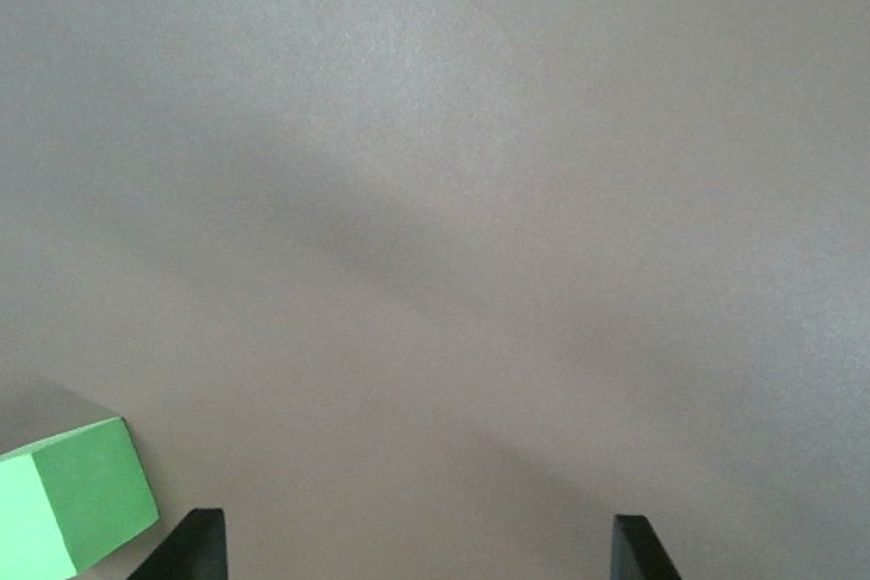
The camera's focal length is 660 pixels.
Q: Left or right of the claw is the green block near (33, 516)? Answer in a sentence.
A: That's left.
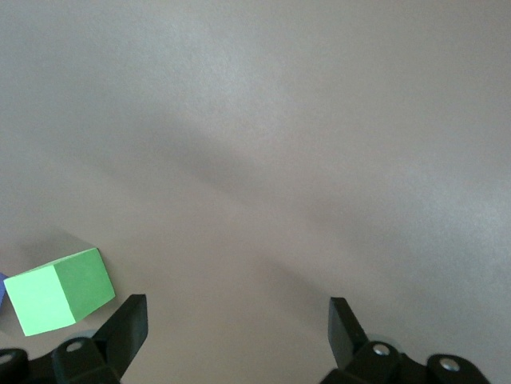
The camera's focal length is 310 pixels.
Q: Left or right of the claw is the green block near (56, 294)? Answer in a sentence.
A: That's left.
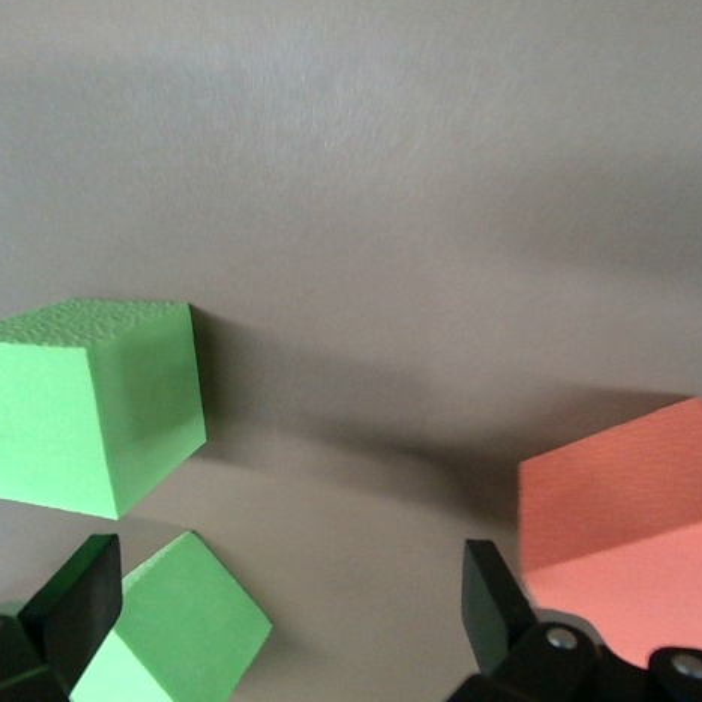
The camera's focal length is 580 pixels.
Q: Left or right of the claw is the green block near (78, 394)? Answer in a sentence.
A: That's left.
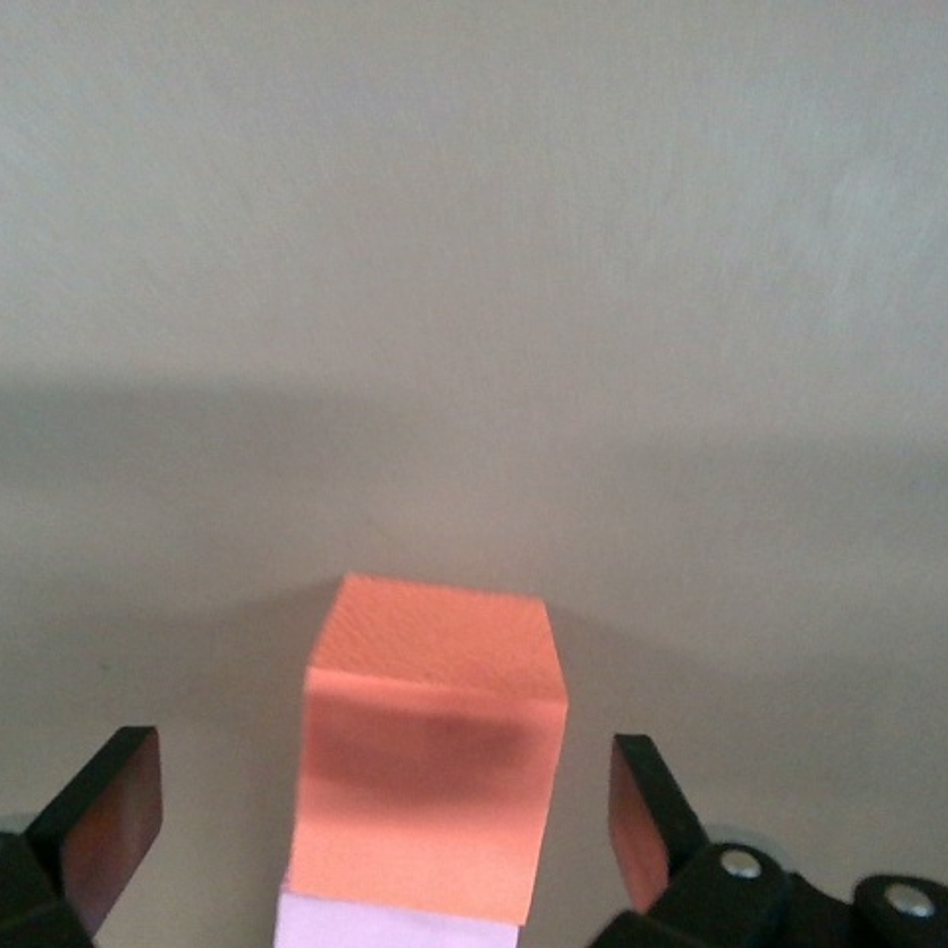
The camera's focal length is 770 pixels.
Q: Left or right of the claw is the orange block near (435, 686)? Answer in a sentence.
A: That's right.
